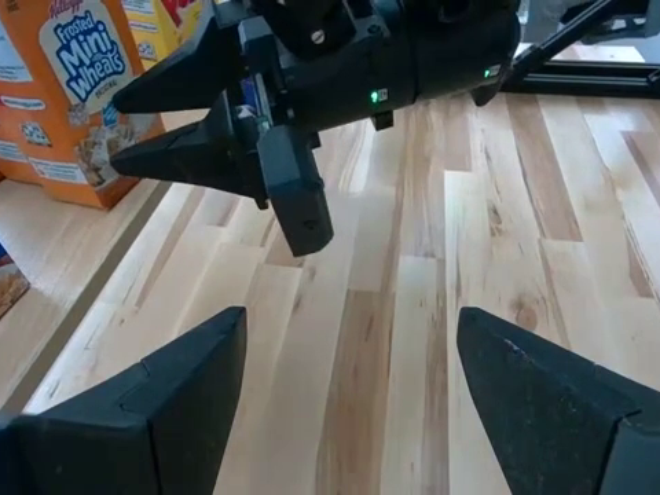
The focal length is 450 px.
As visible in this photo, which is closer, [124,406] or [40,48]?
[124,406]

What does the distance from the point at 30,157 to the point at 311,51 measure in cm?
17.2

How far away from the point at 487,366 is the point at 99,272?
20.6 cm

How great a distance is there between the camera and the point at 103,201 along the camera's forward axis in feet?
0.832

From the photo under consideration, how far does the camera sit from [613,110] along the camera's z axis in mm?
616

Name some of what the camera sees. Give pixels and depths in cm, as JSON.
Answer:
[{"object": "orange boxes", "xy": [54, 95], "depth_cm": 20.9}]

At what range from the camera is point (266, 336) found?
37.1cm

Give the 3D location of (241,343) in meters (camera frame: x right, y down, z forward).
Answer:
(-0.020, 0.022, 0.101)

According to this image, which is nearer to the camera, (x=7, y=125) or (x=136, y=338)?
(x=7, y=125)

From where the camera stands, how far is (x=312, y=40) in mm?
195

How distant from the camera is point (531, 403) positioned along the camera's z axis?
7.8 centimetres

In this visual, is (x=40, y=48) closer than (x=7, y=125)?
Yes

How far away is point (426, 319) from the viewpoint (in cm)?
38.0

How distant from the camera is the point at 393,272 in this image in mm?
417

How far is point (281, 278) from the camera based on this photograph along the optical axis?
415 mm

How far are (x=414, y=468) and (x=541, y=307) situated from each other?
0.595ft

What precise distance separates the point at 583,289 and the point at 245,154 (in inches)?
13.44

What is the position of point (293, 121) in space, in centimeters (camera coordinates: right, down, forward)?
(-1.8, -6.1, 21.6)
